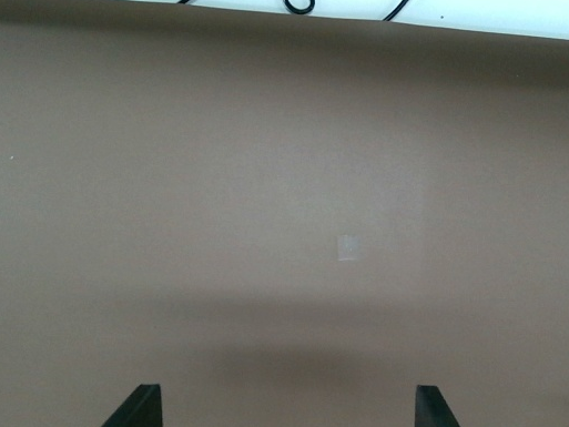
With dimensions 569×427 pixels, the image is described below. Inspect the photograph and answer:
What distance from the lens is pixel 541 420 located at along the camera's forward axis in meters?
0.49

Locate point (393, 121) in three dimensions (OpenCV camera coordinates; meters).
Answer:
(0.133, -0.112, 0.522)

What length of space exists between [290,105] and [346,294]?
0.784ft

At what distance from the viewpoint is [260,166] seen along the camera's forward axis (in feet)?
1.73

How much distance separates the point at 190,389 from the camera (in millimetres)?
517

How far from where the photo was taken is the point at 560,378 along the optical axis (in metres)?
0.49

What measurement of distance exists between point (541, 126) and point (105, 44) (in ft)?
1.78

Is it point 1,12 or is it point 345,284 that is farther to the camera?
point 1,12

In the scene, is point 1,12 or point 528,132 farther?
point 1,12

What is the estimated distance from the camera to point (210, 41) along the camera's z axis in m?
0.54

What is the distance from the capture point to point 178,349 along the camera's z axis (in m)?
0.52

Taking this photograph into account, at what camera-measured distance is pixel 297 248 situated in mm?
519

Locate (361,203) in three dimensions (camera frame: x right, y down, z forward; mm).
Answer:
(93, -12, 518)

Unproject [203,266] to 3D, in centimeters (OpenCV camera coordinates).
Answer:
(-9.7, 6.4, 52.4)

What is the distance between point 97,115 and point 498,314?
0.55 metres

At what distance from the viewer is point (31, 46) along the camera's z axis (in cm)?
54.9

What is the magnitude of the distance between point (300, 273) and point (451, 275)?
0.18 m

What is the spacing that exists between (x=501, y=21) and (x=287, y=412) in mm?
554

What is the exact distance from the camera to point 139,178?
0.53 metres

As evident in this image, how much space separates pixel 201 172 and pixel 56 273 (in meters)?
0.21

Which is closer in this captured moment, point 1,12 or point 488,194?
point 488,194
